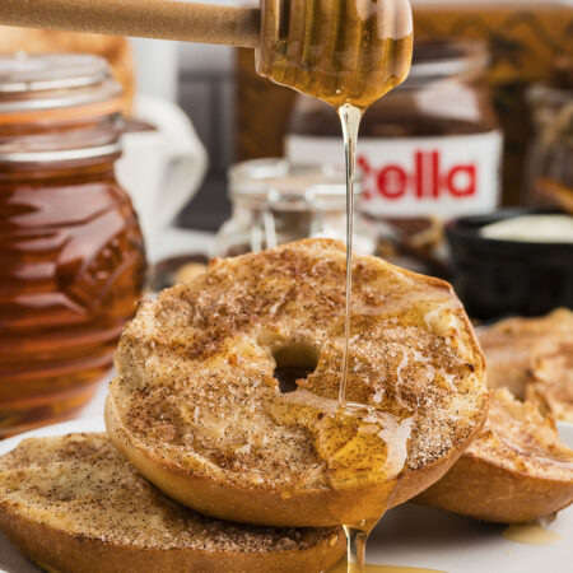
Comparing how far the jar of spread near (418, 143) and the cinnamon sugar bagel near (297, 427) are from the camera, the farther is the jar of spread.
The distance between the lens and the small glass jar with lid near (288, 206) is 58.3 cm.
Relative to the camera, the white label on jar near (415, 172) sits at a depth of 69.7 cm.
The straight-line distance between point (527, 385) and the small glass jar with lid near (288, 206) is 12.6 cm.
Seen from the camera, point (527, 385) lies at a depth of 50.5 cm.
